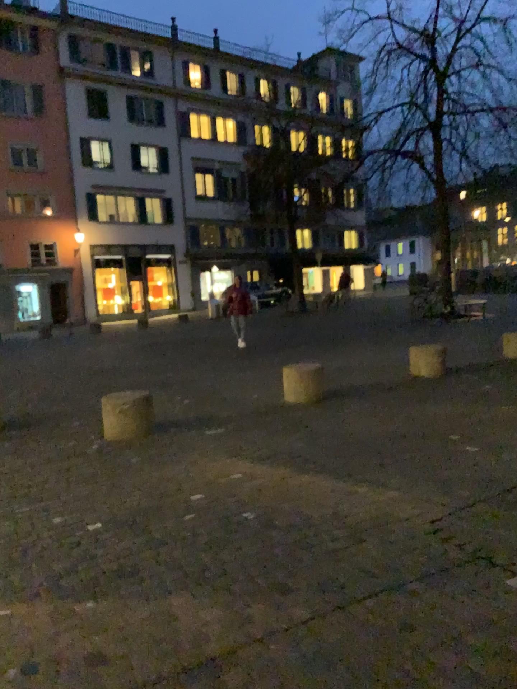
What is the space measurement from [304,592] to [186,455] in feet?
7.91

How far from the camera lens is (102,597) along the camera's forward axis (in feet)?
8.40

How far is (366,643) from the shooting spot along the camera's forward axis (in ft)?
6.84

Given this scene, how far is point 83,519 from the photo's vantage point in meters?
3.49

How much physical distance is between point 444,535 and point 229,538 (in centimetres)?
113

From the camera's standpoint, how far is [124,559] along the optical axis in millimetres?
2904

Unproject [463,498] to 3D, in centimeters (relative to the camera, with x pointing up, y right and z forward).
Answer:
(-99, 126, 351)

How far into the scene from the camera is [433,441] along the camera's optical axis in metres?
4.78

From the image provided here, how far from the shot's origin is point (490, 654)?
77.8 inches

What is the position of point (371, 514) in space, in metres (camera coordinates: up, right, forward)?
(-1.03, 0.67, 3.34)

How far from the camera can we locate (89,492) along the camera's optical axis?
13.1 feet

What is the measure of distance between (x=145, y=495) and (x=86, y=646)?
164 centimetres

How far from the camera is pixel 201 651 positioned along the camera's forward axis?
2.10 meters

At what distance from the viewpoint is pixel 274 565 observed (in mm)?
2736

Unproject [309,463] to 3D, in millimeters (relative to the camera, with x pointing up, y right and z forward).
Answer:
(-967, 401, 4395)
